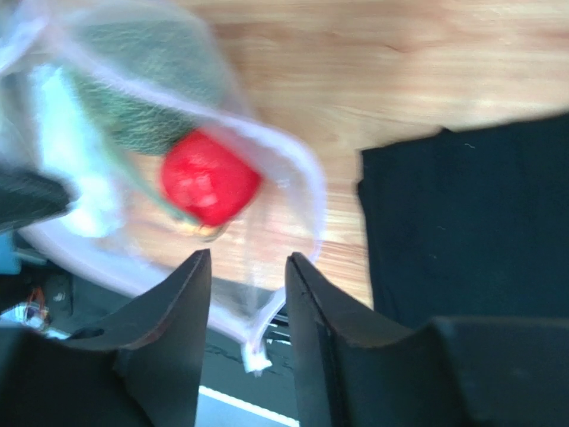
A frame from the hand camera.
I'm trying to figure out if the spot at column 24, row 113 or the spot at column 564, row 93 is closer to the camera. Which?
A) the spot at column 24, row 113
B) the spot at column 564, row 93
B
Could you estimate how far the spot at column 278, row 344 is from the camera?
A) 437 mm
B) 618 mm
A
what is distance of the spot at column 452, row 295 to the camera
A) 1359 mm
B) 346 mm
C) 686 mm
B
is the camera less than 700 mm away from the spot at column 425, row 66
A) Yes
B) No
A
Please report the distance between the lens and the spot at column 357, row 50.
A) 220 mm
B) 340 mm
B
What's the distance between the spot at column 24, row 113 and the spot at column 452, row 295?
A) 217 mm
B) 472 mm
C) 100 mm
B
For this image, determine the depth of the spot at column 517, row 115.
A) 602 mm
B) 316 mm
B
